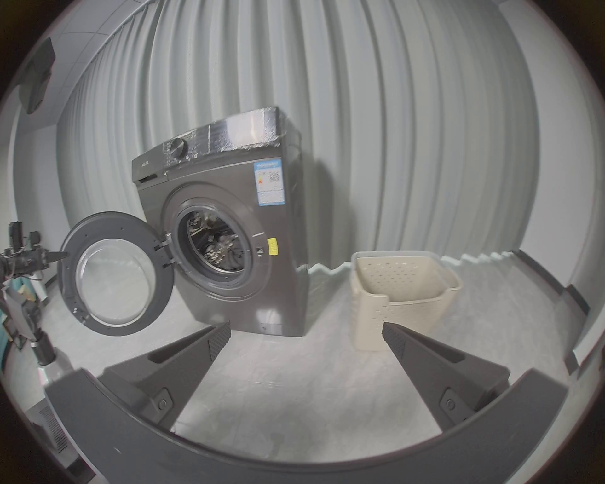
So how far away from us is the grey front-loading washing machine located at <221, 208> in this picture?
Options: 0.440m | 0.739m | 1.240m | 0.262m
0.440m
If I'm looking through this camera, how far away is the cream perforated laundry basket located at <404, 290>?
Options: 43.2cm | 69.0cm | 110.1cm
69.0cm
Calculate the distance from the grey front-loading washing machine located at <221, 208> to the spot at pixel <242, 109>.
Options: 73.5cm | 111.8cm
73.5cm
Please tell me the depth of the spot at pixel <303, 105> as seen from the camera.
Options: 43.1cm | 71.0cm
71.0cm
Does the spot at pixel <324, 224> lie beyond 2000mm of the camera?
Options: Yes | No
No
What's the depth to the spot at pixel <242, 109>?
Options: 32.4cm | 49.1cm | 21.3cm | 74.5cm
74.5cm
